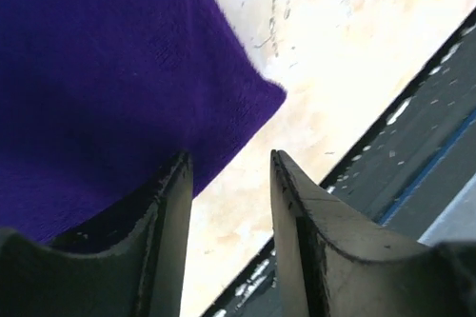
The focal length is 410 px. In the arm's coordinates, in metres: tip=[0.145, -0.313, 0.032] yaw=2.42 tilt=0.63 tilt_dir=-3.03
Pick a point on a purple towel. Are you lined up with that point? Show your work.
Purple towel: pixel (34, 62)
Where the gripper would land if it went straight down: (203, 131)
Gap right in the picture ≈ -0.058 m
Gap up in the picture ≈ 0.038 m
Picture right, in the arm's axes = (cos(yaw), sin(yaw)) = (cos(2.42), sin(2.42)) = (-0.751, 0.661)
Picture up, in the arm's axes = (-sin(yaw), cos(yaw)) = (-0.661, -0.751)
Move = gap right * picture right + gap up * picture up = -0.058 * (-0.751, 0.661) + 0.038 * (-0.661, -0.751) = (0.018, -0.067) m
New position = tip + move = (0.145, -0.313) + (0.018, -0.067) = (0.163, -0.380) m
Length of the move = sqrt(0.018^2 + (-0.067)^2) = 0.069 m
Lined up (within 0.02 m)? 0.069 >= 0.02, so no
